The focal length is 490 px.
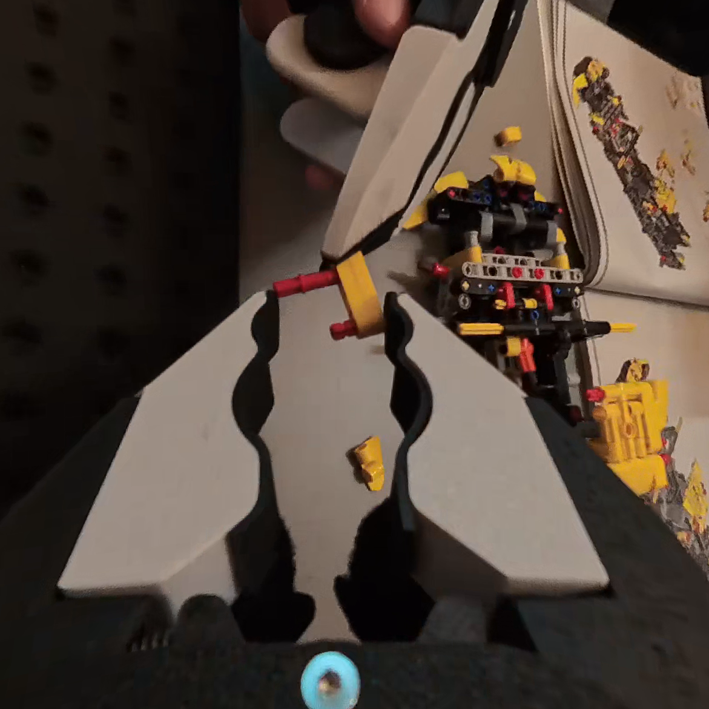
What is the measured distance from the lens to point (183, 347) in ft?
0.55

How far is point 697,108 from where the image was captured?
42.9 centimetres

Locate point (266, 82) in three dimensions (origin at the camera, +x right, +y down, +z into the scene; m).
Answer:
(-0.042, -0.128, 0.226)

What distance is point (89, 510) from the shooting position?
0.07 m

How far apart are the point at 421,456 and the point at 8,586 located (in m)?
0.06

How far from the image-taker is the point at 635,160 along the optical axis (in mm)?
357

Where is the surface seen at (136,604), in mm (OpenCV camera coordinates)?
(-27, 31, 60)

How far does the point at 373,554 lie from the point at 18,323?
0.16 m

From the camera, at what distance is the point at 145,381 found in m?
0.16

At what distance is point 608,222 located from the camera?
0.31 metres

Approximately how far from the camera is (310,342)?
0.712 feet

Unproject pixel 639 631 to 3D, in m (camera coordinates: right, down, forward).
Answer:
(0.033, 0.033, 0.059)

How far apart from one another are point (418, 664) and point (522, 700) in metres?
0.01

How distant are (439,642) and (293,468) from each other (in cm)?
15.2

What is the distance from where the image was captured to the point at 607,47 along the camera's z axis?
375mm

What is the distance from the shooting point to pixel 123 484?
0.247ft
